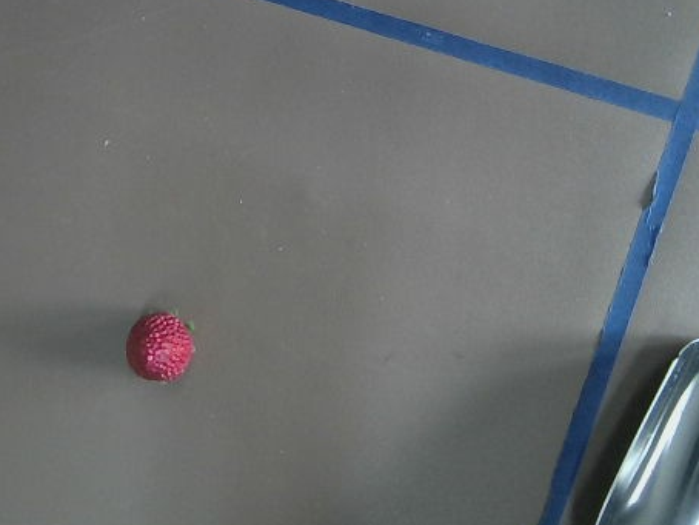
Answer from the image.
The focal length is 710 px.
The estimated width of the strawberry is 1.2 in.
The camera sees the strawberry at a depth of 12.7 in.
